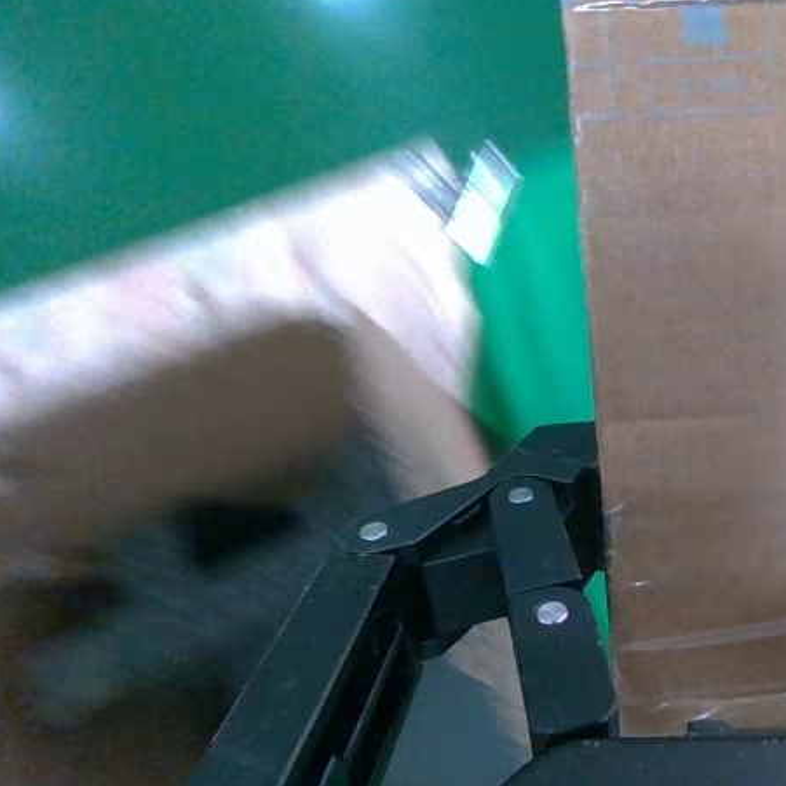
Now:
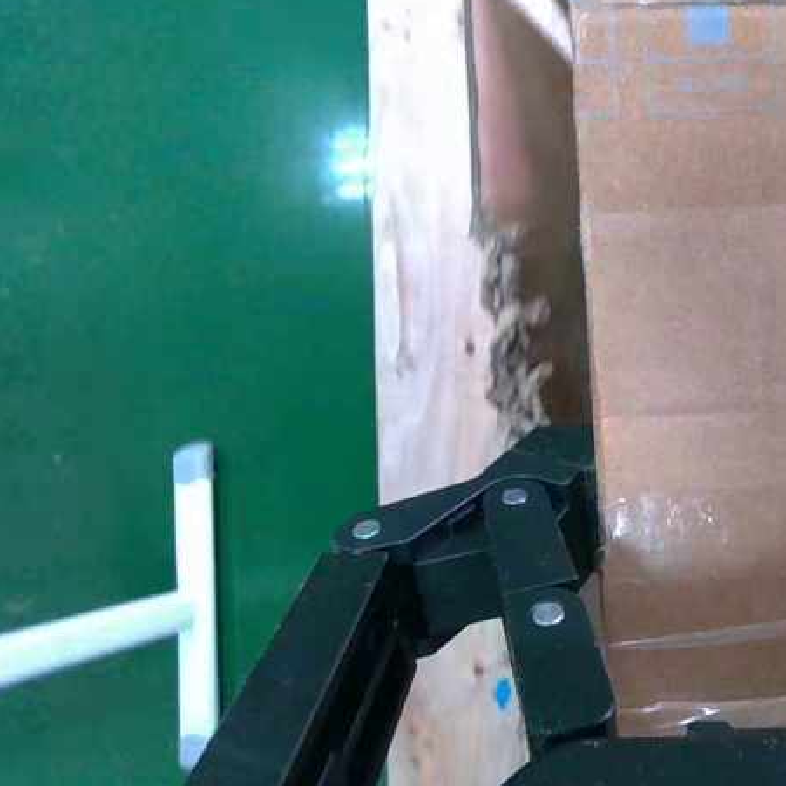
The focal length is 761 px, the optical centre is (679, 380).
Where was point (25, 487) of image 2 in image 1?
out of view
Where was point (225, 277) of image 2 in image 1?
out of view
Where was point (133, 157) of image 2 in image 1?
out of view
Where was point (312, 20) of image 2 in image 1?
out of view
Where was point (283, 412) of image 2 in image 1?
out of view
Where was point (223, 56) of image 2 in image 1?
out of view
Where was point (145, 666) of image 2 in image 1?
out of view
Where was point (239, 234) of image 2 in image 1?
out of view
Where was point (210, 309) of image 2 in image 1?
out of view
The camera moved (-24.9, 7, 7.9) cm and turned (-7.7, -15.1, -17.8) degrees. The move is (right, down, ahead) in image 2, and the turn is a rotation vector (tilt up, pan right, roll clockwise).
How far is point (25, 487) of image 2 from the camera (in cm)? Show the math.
In image 1: out of view, so can't triangulate
Depth ≈ 54.6 cm
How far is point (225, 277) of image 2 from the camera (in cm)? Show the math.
In image 1: out of view, so can't triangulate
Depth ≈ 51.2 cm
